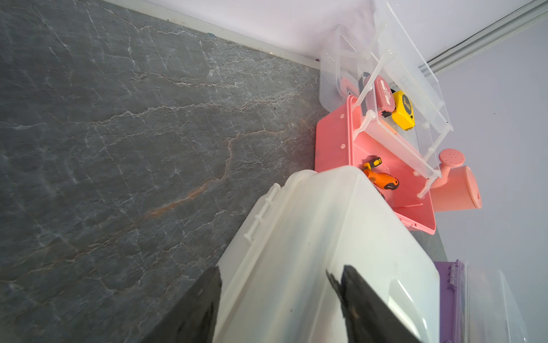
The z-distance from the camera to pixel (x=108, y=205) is 14.7 cm.
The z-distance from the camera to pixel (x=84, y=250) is 13.4 cm.
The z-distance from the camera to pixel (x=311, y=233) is 10.7 cm.
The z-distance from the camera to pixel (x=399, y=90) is 33.8 cm.
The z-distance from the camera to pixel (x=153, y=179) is 16.9 cm.
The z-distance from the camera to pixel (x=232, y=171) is 21.7 cm.
